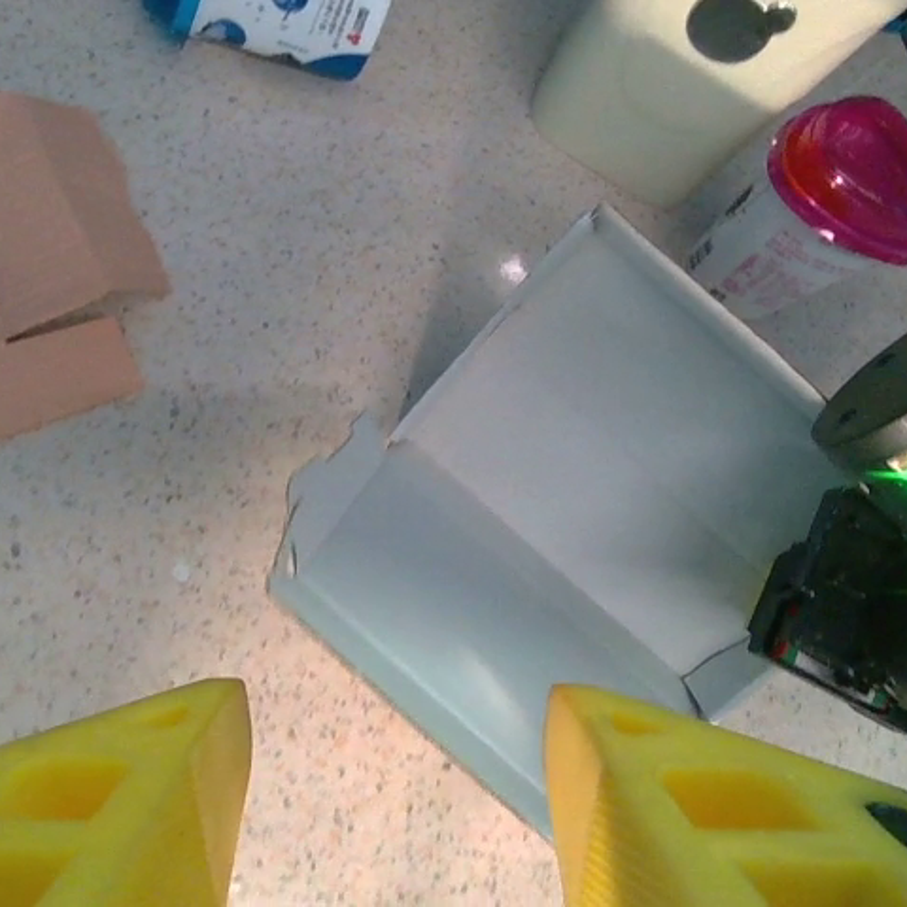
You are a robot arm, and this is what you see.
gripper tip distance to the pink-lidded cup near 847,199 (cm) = 38.2
